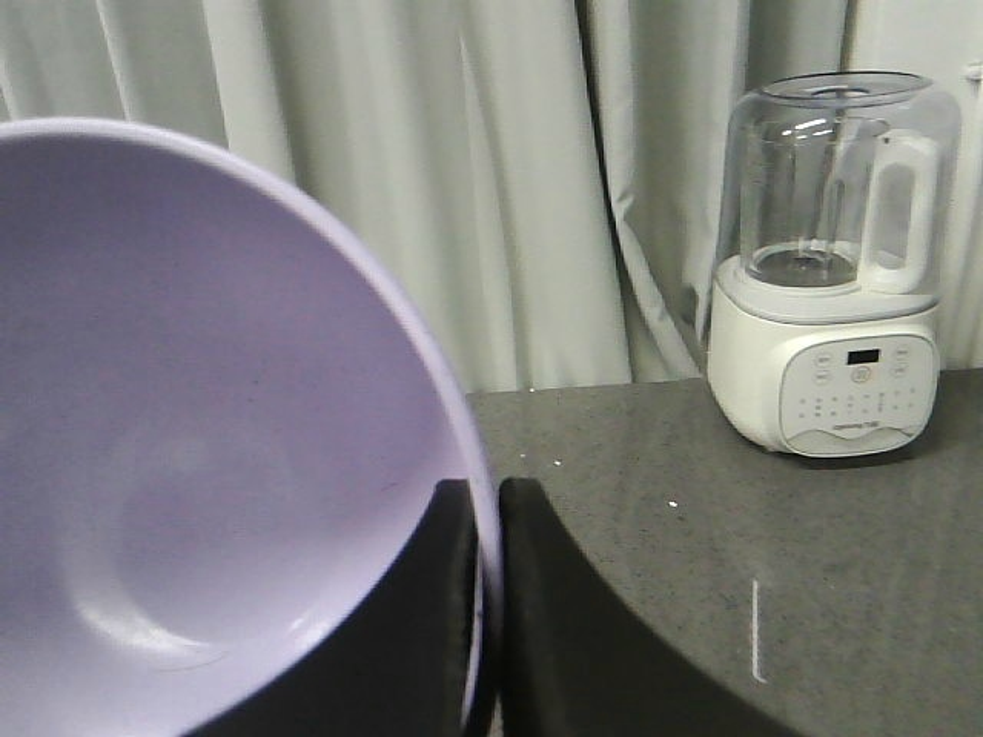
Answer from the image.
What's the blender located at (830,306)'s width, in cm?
about 24 centimetres
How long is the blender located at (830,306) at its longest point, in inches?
about 16 inches
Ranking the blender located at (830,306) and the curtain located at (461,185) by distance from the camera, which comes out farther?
the curtain
